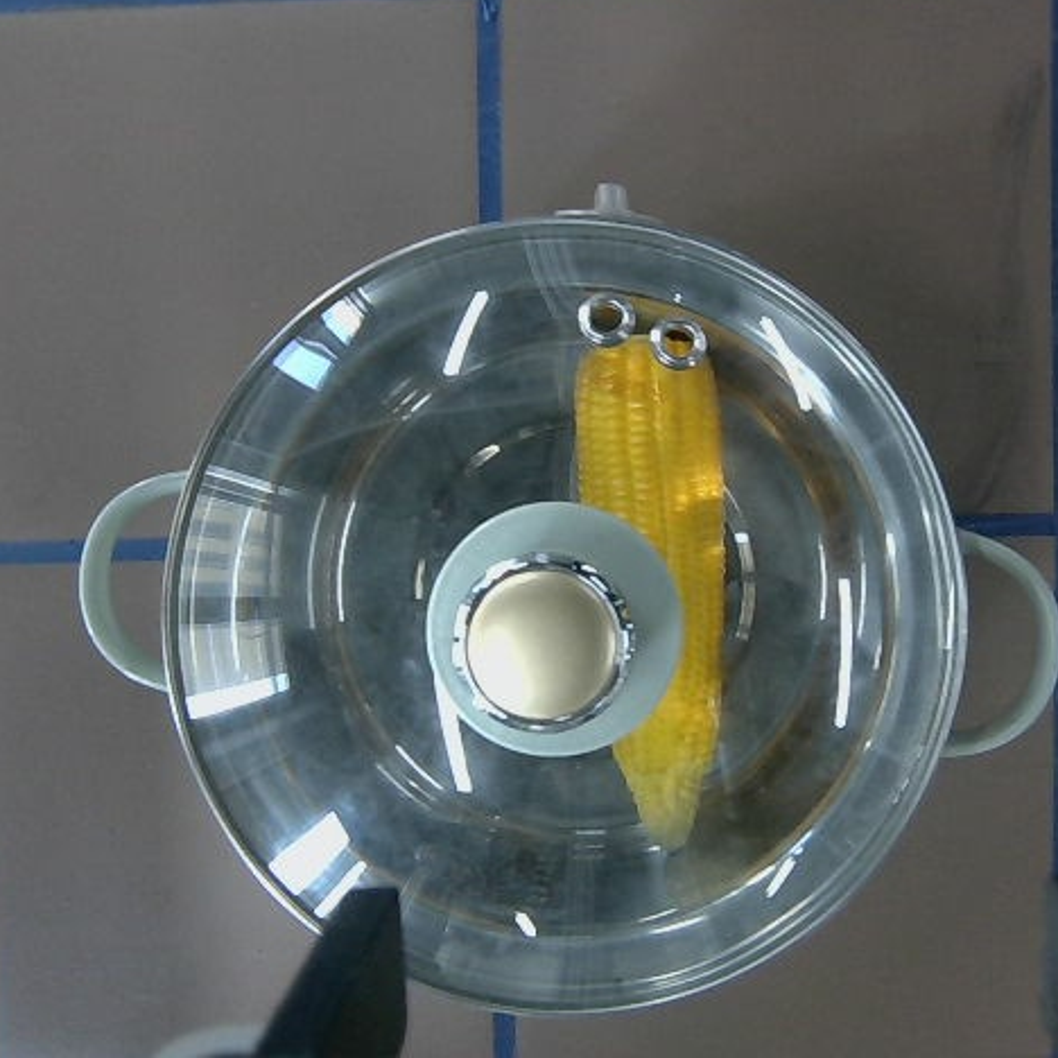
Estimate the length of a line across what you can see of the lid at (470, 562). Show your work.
Physical size ~ 23.6 cm
Opposite edges: (213, 431), (920, 792)
Apparent size = sqrt((920 - 213)**2 + (792 - 431)**2) = 794 px
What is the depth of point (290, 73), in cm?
44.2
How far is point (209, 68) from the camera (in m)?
0.443
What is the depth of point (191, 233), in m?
0.446
